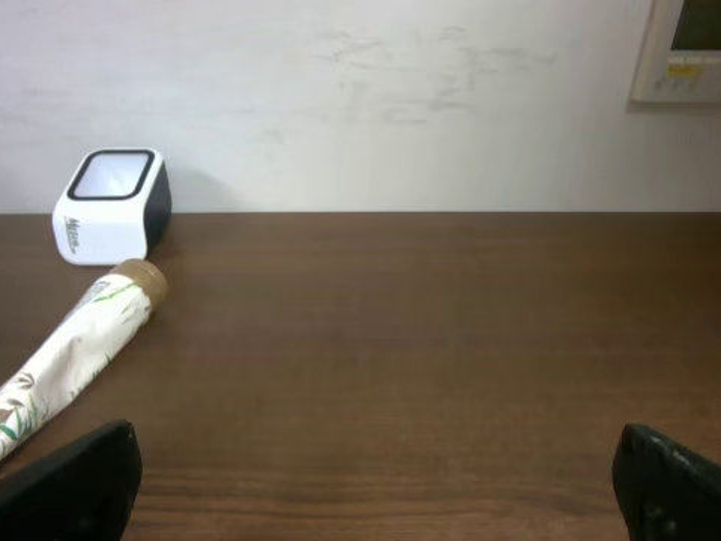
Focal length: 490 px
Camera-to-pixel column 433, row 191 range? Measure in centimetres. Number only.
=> 62.5
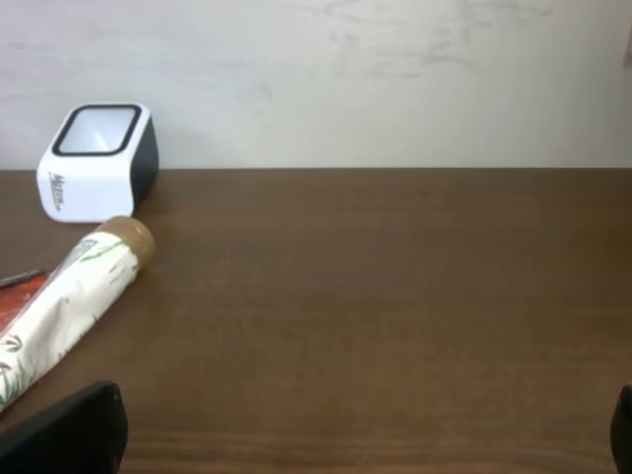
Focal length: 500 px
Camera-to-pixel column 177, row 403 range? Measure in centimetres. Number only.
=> 31.7
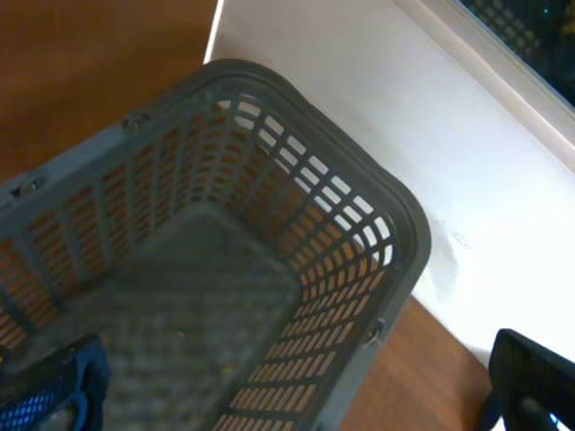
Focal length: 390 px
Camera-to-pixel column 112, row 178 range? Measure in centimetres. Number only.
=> 36.3
